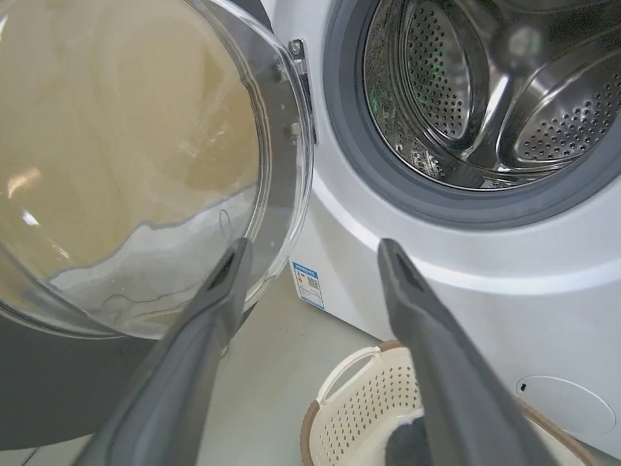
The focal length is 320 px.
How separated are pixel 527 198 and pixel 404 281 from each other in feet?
1.066

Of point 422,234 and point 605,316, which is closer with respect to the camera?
point 605,316

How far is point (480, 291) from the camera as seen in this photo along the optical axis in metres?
0.402

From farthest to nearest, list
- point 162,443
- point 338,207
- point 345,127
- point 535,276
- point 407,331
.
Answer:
1. point 338,207
2. point 345,127
3. point 535,276
4. point 407,331
5. point 162,443

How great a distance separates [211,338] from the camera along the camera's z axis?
0.075 metres

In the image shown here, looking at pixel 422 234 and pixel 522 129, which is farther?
pixel 522 129

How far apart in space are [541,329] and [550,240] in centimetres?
11.6

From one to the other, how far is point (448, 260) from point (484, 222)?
7.6cm

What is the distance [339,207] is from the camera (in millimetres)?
513

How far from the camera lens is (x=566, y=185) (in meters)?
0.301

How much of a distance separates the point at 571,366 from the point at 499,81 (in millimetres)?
508

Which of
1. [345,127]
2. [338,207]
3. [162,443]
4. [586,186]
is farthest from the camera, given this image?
[338,207]

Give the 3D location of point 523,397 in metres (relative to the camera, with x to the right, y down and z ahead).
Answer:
(0.304, 0.235, 0.443)

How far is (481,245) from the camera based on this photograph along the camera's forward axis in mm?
390

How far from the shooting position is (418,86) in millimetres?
707

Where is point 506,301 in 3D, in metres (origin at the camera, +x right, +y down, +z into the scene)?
(0.239, 0.084, 0.385)

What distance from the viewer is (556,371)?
388 mm

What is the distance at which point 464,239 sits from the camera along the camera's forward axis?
40.1cm

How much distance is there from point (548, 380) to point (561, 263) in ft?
0.580

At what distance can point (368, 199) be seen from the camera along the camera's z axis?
0.473 meters

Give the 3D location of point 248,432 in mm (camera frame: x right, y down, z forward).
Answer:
(-104, 337, 534)

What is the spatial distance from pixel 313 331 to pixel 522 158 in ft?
1.846

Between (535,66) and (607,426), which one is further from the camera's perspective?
(535,66)
